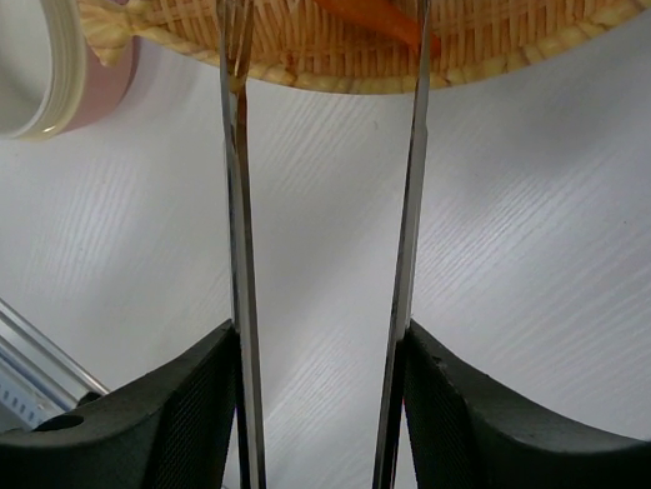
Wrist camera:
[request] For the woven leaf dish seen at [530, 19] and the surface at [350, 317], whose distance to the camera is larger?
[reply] the surface at [350, 317]
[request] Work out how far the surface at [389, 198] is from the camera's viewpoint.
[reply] 25.3 cm
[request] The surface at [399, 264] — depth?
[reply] 26.5 cm
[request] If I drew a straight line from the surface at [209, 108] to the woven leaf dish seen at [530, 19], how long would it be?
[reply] 16.5 cm
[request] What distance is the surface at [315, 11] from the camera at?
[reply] 22.1 cm
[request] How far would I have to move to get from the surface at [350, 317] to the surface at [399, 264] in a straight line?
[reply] 4.9 cm
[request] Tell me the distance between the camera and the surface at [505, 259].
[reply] 24.4 cm
